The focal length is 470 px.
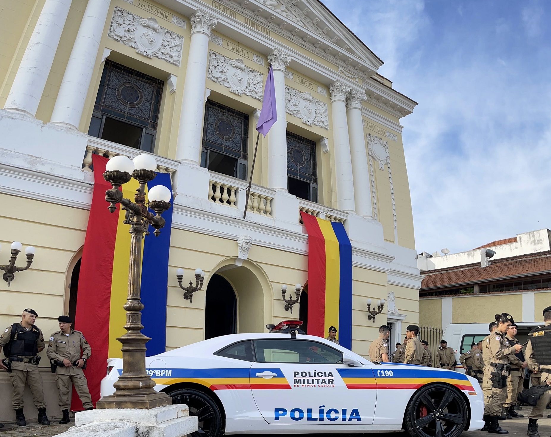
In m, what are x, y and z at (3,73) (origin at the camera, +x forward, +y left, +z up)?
(10.38, 5.97, 3.20)

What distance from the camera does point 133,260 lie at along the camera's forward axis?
5.76 meters

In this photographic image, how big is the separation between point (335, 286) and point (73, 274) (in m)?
7.13

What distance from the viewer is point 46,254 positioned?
9154 millimetres

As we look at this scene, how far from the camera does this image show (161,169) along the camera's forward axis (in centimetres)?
1116

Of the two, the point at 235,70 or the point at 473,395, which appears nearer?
the point at 473,395

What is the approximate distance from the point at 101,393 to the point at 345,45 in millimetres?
14438

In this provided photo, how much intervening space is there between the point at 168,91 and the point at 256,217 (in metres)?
4.31

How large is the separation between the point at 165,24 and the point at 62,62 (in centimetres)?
332

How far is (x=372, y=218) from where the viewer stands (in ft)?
50.4

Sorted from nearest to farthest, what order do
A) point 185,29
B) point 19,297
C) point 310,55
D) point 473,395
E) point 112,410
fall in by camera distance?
point 112,410 → point 473,395 → point 19,297 → point 185,29 → point 310,55

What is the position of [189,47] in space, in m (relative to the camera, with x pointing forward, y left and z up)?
(13.23, 2.40, 4.79)

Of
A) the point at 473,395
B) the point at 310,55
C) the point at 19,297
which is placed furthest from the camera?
the point at 310,55

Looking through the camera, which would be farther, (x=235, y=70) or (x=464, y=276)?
(x=464, y=276)

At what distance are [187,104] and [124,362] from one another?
27.6ft

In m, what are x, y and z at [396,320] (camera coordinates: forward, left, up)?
(16.77, -4.32, -3.63)

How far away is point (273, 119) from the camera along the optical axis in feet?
39.9

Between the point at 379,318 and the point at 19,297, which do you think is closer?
the point at 19,297

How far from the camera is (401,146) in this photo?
1926 centimetres

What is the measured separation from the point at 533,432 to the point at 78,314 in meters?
8.12

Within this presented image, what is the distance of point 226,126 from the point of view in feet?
46.6

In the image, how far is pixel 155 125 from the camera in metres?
12.8

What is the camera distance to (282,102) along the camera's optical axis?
1435 centimetres
